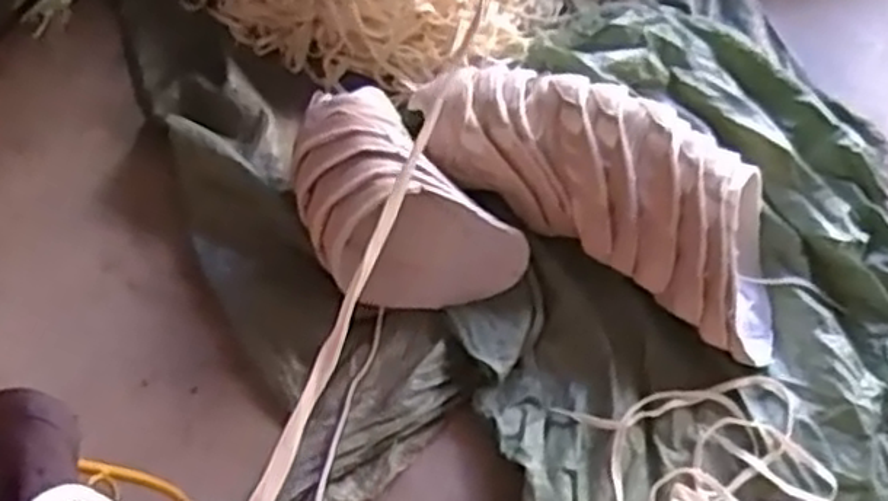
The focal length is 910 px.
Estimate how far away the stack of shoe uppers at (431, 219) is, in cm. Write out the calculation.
Edges: (313, 96), (504, 291)
Real size ~ 29.2 cm
Size in pixels = sqrt((504 - 313)**2 + (291 - 96)**2) = 273 px
Distance from the camera = focal length * real size / size in pixels = 910 * 29.2 / 273 = 97.3 cm
